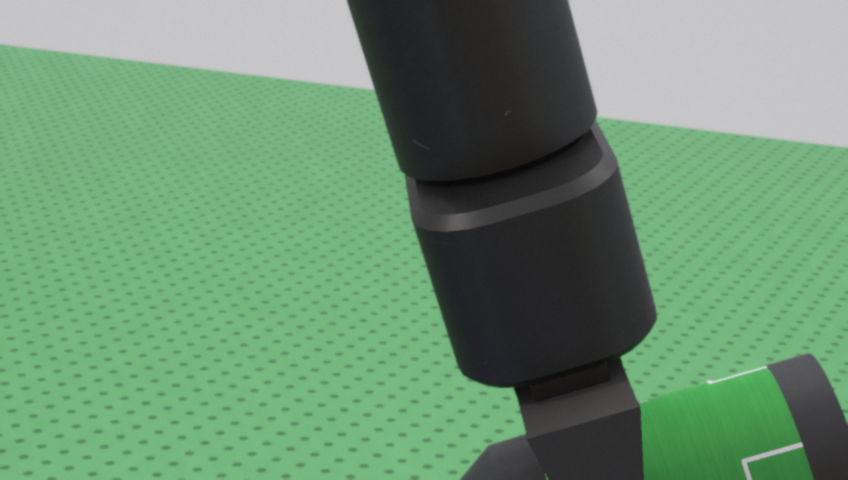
[INFO] camera range to point (18,374): 2.98 m
[INFO] camera range to point (406,389): 2.94 m
[INFO] camera range to point (692,449): 0.51 m
[INFO] camera range to point (189,299): 3.37 m
[INFO] camera range to point (767,408): 0.51 m
